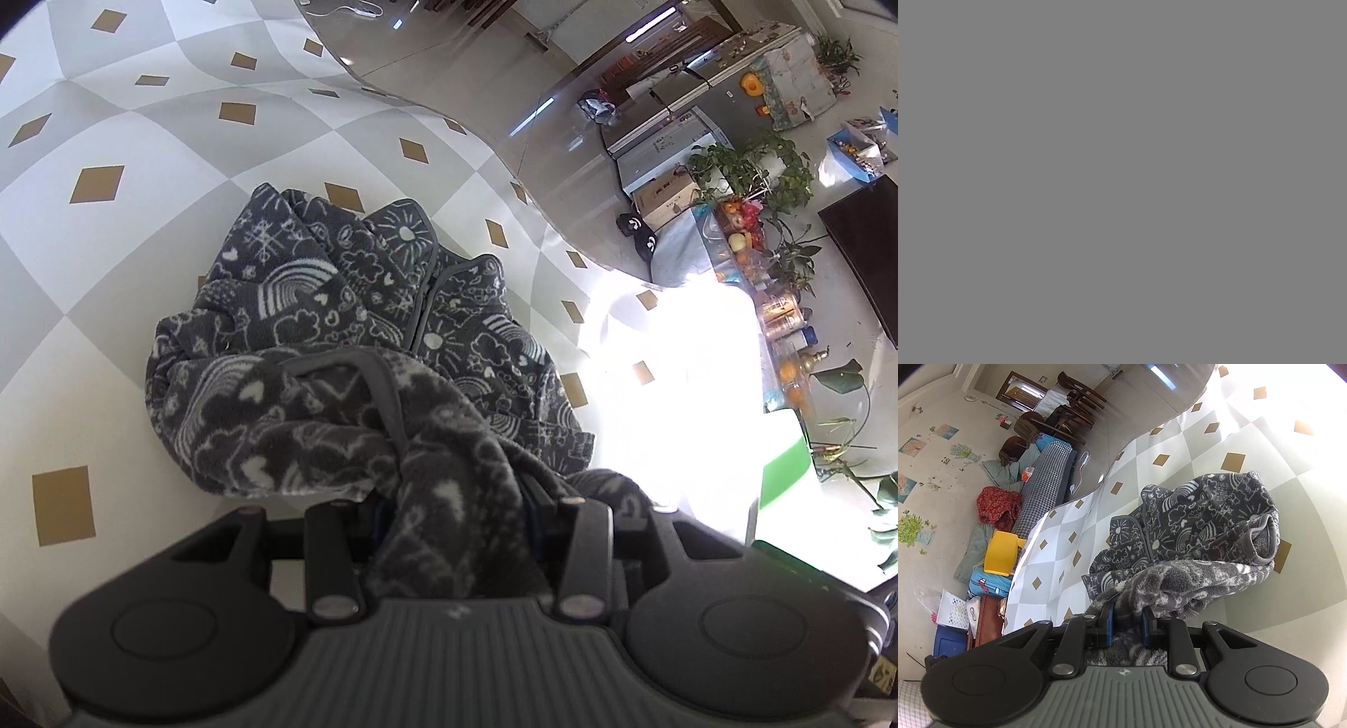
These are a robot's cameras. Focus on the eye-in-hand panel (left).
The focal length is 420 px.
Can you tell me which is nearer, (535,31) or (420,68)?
(420,68)

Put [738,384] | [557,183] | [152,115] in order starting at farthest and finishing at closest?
[557,183]
[738,384]
[152,115]

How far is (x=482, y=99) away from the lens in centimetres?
153.2

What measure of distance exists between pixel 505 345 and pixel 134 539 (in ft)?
1.171

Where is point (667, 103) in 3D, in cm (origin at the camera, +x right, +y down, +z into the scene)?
(136.4, -186.0, 202.4)

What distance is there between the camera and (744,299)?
0.629 m

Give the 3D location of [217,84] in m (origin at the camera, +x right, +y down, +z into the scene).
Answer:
(-0.315, -0.395, 0.369)

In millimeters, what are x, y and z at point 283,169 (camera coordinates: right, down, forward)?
(-172, -215, 349)

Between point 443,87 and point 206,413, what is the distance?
1.679 metres

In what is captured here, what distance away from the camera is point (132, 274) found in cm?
22.3

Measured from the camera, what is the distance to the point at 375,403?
133mm

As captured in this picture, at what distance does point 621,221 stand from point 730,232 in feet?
1.781

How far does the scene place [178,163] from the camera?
26.7cm

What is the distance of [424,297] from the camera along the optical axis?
14.54 inches

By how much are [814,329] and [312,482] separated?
173.9 cm

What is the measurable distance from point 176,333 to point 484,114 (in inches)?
67.06

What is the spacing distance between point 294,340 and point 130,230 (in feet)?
0.550

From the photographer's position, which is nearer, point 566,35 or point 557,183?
point 557,183

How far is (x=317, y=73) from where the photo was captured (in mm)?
545

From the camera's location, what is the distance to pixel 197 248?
26.3cm

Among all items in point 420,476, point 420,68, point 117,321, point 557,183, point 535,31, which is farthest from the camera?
point 535,31

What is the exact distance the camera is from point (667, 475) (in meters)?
0.580

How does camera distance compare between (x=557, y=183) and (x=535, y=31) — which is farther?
(x=535, y=31)
